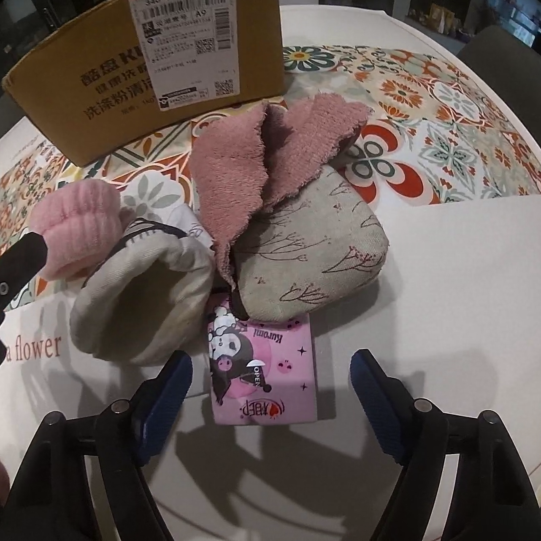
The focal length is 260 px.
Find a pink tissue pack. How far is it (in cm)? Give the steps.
Position in the image: (263, 380)
Edge pixels: (210, 360), (312, 355)
Size in pixels = √((312 - 210)² + (360 - 355)²) = 102 px
Actual size ≈ 4.9 cm
Distance from the camera = focal length · actual size / size in pixels = 260 · 4.9 / 102 = 12.5 cm
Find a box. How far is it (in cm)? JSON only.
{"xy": [106, 98], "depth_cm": 14.3}
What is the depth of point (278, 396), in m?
0.112
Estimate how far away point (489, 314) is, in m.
0.136
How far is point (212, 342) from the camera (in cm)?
12.1
